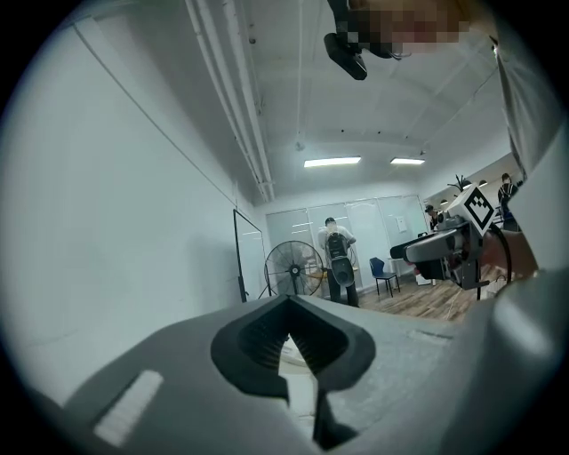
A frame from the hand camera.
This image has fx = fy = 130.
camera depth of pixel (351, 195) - 3.39 meters.
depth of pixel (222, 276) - 1.25 meters.
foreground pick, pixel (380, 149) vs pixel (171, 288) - Pixel (171, 288).
